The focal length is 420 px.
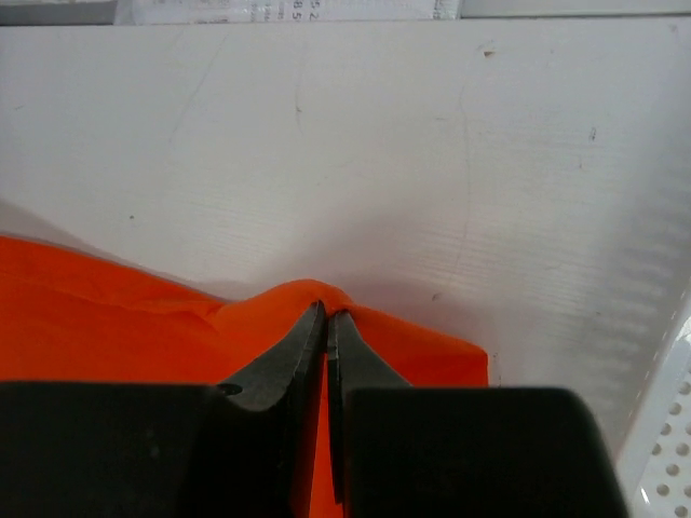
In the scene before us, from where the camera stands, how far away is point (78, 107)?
1.288ft

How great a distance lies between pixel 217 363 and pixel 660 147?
13.07 inches

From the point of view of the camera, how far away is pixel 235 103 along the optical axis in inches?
13.01

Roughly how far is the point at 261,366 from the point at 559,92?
0.250 metres

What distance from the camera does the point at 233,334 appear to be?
332 mm

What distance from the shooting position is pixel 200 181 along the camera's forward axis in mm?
339

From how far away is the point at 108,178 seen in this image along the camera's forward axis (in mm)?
375

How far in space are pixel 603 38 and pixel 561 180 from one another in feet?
0.281

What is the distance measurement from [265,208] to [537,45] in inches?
8.23

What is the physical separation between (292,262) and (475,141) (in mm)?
149

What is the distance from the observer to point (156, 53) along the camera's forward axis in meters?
0.362

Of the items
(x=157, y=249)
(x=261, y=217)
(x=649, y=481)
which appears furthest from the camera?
(x=157, y=249)

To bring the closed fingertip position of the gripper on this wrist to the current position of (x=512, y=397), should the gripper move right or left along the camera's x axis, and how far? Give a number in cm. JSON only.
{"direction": "right", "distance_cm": 2.0}

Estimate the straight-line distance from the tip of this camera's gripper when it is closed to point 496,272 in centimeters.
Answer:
14.7

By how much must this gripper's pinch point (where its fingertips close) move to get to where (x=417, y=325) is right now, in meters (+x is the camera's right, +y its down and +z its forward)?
(0.052, 0.022, 0.124)

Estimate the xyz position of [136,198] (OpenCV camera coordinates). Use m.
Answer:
(-0.181, -0.058, 0.362)

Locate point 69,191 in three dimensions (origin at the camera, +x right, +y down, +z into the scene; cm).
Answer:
(-25.9, -6.9, 39.2)

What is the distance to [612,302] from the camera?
236 millimetres

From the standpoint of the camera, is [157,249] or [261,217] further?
[157,249]

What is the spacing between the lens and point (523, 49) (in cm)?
25.8

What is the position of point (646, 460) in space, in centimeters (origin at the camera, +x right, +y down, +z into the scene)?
(16.2, 10.5, 22.5)

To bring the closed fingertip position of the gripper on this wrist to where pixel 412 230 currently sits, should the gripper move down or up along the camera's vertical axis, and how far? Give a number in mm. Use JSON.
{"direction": "up", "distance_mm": 40}

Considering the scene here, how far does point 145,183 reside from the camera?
14.16 inches

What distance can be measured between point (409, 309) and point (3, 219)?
16.64 inches

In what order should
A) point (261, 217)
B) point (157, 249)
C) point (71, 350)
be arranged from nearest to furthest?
point (261, 217) < point (157, 249) < point (71, 350)

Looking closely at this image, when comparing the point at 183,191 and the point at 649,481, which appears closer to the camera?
the point at 649,481
